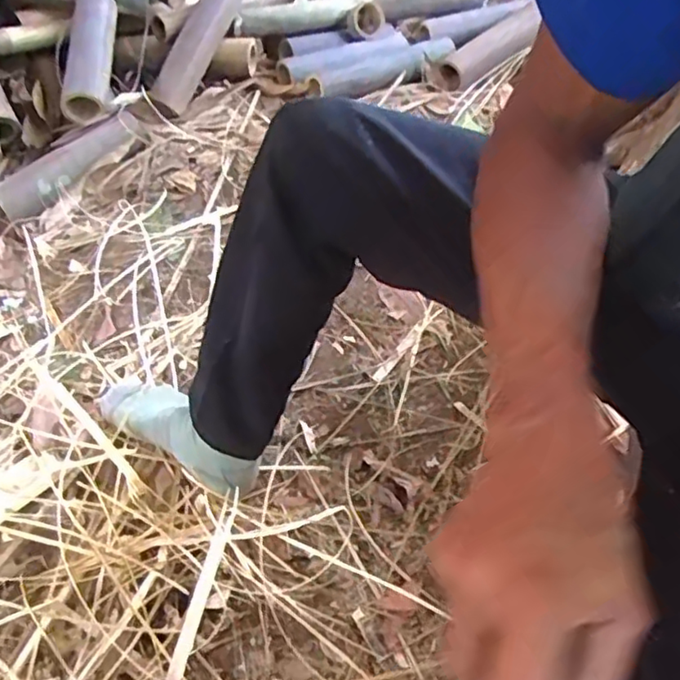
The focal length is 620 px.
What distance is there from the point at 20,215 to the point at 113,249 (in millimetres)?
192

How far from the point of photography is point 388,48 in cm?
143.4

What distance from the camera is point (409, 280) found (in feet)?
1.83

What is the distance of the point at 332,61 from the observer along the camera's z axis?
135.8 centimetres

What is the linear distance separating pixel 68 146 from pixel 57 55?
326 mm

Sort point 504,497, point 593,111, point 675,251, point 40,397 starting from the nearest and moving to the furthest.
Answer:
point 504,497 < point 593,111 < point 675,251 < point 40,397

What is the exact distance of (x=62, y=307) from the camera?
99.1cm

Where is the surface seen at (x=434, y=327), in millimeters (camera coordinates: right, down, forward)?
(146, -19, 990)

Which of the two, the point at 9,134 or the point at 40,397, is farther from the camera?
the point at 9,134

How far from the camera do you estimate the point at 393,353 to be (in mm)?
954

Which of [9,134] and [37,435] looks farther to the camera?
[9,134]

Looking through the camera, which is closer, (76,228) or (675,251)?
(675,251)

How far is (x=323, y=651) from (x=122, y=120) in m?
1.00

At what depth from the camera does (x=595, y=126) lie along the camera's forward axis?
376 mm

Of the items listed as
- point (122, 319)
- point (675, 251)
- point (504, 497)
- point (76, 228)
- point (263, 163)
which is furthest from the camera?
point (76, 228)

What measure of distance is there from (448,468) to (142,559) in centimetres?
41.7

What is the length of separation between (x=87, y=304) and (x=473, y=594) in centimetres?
87.7

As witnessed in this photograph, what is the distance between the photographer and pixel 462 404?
921 millimetres

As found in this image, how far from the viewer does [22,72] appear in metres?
1.23

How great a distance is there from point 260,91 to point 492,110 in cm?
50.0

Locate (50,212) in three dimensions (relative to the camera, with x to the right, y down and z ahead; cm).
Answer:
(-52.1, -22.9, 108.3)

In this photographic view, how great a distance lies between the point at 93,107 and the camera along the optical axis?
1.16 m

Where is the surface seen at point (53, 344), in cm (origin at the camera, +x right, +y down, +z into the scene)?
(-43.8, 0.6, 91.9)
